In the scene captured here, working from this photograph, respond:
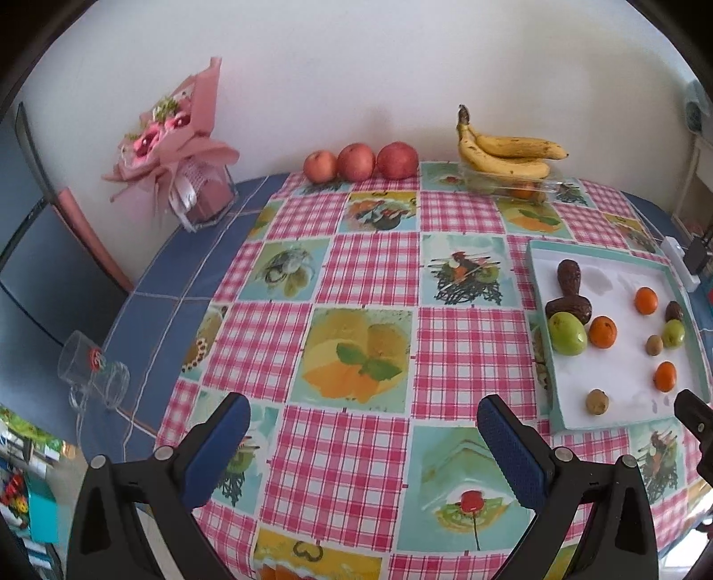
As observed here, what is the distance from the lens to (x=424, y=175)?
0.470 m

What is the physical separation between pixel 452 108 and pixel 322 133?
0.908 feet

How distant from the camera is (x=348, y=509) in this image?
0.623ft

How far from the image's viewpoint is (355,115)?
45.1 centimetres

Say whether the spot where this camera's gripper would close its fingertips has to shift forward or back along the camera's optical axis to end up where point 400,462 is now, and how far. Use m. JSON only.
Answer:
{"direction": "forward", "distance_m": 0.079}

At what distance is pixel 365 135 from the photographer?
1.592ft

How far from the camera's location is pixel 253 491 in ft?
0.681

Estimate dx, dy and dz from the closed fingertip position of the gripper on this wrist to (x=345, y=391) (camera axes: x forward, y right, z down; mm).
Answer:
(128, -15, 40)

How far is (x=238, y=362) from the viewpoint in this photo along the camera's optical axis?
0.297m

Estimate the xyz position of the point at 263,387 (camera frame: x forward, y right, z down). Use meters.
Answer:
(0.274, -0.105, 0.079)

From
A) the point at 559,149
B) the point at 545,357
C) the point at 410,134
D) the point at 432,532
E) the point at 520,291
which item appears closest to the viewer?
the point at 432,532

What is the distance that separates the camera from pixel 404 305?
1.001 ft

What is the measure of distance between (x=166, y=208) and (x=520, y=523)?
2.201 feet

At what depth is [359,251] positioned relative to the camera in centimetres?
36.7

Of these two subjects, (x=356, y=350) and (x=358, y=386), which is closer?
(x=358, y=386)

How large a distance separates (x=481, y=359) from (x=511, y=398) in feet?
0.164

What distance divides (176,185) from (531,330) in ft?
1.899

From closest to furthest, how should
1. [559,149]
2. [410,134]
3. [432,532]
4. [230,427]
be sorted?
[230,427], [432,532], [559,149], [410,134]

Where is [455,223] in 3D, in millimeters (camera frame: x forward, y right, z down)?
(362, 136, -130)

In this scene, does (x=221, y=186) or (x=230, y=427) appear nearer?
(x=230, y=427)

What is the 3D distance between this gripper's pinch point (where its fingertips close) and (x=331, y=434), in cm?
13.2

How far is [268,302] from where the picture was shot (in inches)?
13.50

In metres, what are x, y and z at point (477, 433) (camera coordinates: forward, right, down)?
(0.212, 0.104, 0.106)

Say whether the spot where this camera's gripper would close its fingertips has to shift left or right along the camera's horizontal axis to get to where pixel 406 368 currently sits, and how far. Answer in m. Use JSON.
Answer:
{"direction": "right", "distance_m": 0.045}

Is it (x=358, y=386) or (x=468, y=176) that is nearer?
(x=358, y=386)

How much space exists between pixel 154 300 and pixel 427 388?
18.90 inches

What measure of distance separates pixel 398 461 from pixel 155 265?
595 millimetres
